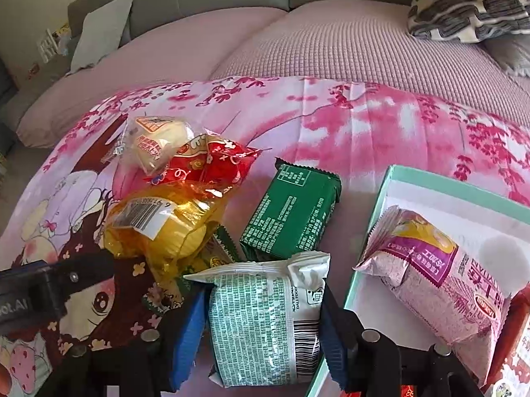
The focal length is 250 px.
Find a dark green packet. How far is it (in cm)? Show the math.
Position in the image: (291, 213)
Edge pixels: (260, 202), (323, 231)
Apparent span = sqrt((323 - 260)^2 + (231 - 202)^2) = 69 px
True span: about 4.1 cm
Distance from the camera = focal length * true span / apparent span = 250 * 4.1 / 69 = 14.9 cm
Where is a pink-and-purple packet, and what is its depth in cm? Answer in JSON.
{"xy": [434, 283], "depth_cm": 8.8}
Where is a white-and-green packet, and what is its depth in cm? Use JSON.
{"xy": [264, 325], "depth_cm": 10.1}
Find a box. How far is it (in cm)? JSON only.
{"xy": [384, 193], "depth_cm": 13.1}
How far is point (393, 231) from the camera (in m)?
0.115
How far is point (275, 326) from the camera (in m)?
0.101
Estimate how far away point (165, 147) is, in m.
0.185
